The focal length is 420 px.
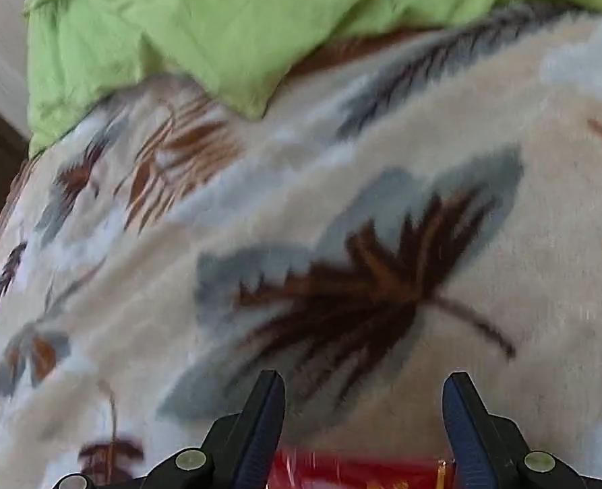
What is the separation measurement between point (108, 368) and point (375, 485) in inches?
6.72

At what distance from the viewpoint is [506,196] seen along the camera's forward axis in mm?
152

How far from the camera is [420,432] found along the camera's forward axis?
0.123 m

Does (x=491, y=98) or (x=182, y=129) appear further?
(x=182, y=129)

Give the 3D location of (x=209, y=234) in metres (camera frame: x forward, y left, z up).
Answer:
(0.221, 0.049, 0.006)

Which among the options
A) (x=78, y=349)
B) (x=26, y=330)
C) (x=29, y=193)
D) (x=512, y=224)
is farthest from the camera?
(x=29, y=193)

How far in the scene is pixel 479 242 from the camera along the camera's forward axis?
0.486ft

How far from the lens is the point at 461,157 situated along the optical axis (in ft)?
0.562

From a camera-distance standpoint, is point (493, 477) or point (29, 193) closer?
point (493, 477)

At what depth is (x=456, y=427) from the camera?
95mm

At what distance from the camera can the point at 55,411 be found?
0.688 ft

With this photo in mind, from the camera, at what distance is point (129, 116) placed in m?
0.369

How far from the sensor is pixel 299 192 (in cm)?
20.7

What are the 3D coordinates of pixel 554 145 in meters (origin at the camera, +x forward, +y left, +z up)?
(0.152, -0.108, 0.045)

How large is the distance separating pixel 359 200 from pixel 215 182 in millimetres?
96

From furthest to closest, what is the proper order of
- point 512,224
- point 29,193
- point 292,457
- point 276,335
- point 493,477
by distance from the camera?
point 29,193 → point 276,335 → point 512,224 → point 292,457 → point 493,477

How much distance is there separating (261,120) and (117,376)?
0.183m

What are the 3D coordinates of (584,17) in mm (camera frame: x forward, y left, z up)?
(187, -171, 150)

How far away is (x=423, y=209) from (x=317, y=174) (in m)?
0.063

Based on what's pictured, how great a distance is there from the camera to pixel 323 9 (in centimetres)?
23.6

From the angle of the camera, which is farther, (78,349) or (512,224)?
(78,349)

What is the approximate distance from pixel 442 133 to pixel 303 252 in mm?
86
